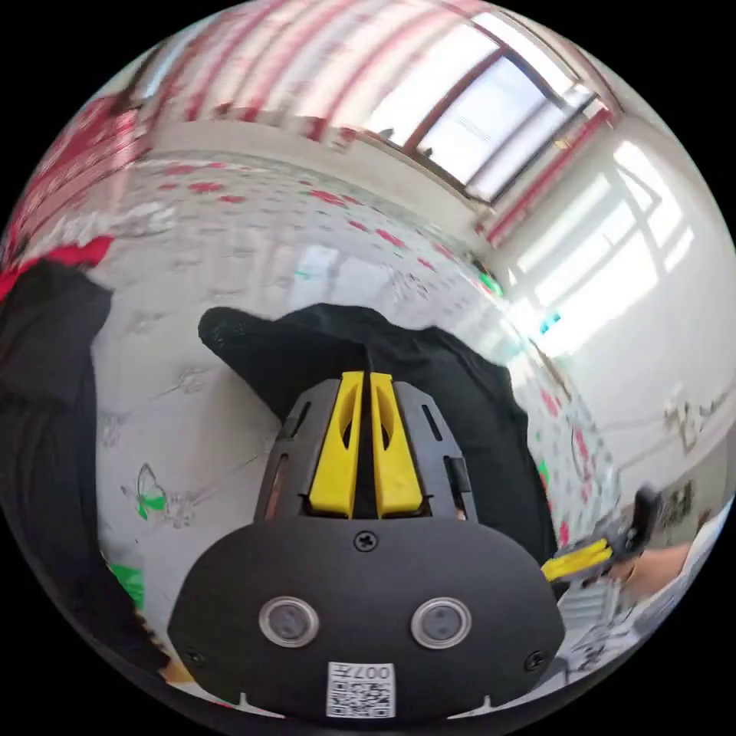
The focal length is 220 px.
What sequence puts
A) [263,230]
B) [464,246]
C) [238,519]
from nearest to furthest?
[238,519] → [263,230] → [464,246]

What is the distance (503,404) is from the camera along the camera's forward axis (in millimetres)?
503

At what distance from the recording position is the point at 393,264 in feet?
2.26

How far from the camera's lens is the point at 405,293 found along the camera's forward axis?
0.60 metres

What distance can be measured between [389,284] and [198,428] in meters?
0.56

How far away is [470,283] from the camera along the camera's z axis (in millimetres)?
1119

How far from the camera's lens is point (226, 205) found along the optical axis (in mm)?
455

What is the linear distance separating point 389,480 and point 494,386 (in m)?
0.56

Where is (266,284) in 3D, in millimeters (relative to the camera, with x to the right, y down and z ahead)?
(-199, -168, 358)

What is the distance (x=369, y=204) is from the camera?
1137mm

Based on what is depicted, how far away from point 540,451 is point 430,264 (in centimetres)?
88.2

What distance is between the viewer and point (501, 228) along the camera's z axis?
4.334 ft

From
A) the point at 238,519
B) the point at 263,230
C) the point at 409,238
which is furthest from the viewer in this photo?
the point at 409,238

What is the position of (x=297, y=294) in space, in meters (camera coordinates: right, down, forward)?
(-0.142, -0.151, 0.383)

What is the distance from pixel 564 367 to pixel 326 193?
180.1cm

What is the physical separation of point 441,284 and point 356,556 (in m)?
0.92

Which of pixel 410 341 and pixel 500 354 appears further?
pixel 500 354

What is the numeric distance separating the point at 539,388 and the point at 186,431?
111.3cm

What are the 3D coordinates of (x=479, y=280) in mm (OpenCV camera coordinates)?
(761, -658, 1332)

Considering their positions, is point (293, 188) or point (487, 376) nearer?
point (487, 376)

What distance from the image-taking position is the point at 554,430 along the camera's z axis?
642 millimetres

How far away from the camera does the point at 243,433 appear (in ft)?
0.70

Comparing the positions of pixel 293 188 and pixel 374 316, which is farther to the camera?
pixel 293 188
